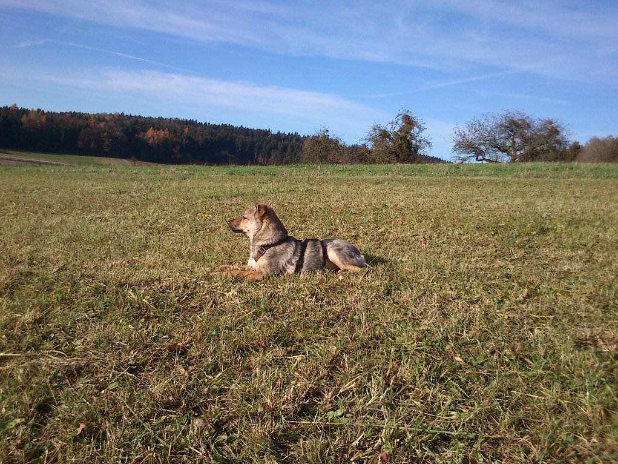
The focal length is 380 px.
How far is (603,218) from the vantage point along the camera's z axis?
1086cm

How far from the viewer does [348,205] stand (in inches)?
512

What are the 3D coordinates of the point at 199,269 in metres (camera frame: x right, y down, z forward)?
(-1.74, 0.60, 6.07)

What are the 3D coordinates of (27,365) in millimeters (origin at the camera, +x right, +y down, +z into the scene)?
(-2562, 1215, 3476)

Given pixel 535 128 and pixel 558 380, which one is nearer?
pixel 558 380

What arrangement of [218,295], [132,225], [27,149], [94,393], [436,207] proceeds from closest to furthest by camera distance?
1. [94,393]
2. [218,295]
3. [132,225]
4. [436,207]
5. [27,149]

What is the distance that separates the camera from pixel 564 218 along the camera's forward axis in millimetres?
10787

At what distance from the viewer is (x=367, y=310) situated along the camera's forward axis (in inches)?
186

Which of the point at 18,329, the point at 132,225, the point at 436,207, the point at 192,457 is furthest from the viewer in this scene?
the point at 436,207

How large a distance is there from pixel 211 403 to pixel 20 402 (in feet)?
4.84

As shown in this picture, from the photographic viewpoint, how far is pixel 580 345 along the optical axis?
13.0 ft

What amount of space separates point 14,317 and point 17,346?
684 mm

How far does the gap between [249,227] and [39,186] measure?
1615 cm

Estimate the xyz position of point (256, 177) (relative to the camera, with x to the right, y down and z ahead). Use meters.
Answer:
(-3.36, -3.50, 24.67)

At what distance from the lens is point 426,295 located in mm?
5208

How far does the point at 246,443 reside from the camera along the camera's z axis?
2677mm

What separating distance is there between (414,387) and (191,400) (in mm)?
1875

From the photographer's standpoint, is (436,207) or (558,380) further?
(436,207)

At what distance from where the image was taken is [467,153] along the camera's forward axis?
193ft

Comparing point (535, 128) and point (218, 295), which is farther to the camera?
point (535, 128)

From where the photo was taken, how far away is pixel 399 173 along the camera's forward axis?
30.0 m

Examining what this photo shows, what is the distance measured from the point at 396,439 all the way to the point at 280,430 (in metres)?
0.84

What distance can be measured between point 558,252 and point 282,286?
5.82 metres
